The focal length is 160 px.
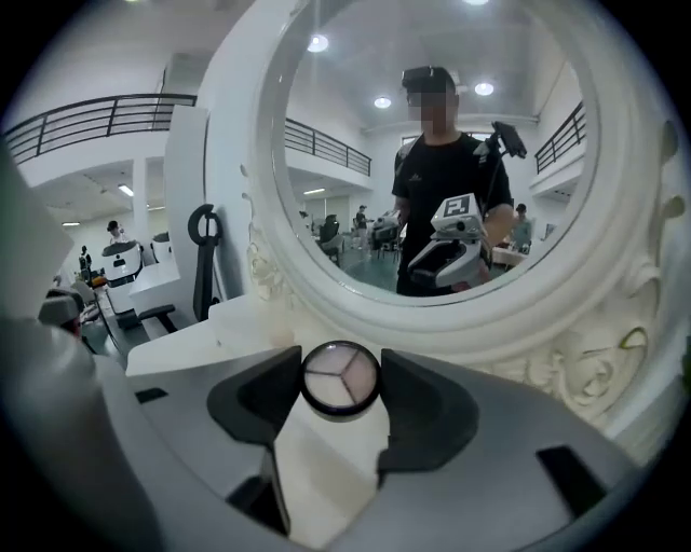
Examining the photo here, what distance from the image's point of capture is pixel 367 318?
0.177 metres

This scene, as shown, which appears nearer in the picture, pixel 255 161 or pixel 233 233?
pixel 255 161

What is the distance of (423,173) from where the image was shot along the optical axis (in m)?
0.526

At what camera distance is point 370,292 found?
208 millimetres

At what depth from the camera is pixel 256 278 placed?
0.328 m

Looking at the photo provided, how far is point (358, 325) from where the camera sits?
183 millimetres

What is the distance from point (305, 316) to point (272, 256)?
0.394ft

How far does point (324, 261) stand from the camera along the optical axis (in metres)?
0.256

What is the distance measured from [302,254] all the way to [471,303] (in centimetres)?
22.6

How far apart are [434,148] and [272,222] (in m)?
0.631

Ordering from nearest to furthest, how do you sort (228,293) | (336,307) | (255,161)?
1. (336,307)
2. (255,161)
3. (228,293)

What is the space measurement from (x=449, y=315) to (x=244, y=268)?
608 mm

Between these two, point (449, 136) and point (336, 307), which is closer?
point (336, 307)

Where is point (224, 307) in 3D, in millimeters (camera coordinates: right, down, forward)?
(-306, 91, 356)

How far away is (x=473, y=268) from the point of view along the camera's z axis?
0.717 ft

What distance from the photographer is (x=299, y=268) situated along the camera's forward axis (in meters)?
0.233

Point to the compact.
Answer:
[340,376]

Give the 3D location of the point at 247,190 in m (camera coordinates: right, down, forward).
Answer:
(-0.201, -0.171, 0.289)
